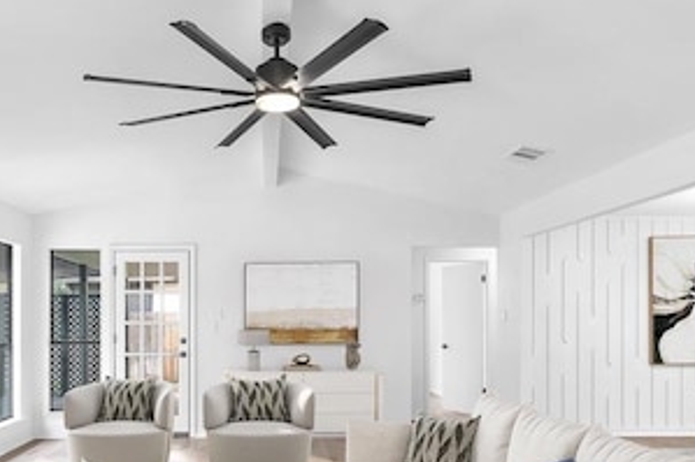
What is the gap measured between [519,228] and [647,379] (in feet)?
6.88

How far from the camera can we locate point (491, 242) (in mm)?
7876

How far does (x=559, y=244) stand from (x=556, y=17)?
4.65m

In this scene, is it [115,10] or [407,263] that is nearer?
[115,10]

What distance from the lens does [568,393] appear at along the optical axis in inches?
293

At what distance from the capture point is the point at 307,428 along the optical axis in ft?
16.8

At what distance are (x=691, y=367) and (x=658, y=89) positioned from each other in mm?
4596

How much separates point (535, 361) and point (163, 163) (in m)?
4.13

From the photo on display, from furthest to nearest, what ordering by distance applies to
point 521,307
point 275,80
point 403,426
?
1. point 521,307
2. point 403,426
3. point 275,80

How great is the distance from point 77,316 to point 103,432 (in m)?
2.91

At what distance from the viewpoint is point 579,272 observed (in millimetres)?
7671

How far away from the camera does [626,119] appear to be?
4.56m

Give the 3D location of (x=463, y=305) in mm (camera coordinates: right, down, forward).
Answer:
(1380, 935, 8817)

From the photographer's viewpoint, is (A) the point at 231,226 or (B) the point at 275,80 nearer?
(B) the point at 275,80

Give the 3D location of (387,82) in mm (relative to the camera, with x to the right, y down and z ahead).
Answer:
(142, -572, 2953)

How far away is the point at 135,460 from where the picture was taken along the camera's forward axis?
476 centimetres

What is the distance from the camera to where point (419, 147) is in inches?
233

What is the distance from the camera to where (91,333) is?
24.1 ft

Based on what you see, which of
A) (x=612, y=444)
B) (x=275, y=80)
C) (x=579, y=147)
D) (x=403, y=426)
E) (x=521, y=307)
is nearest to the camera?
(x=612, y=444)

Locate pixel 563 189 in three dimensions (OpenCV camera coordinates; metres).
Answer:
(1.80, -0.32, 6.36)

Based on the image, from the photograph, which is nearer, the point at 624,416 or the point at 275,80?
the point at 275,80

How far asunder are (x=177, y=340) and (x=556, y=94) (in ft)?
15.2

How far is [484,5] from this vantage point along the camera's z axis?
3.31 m
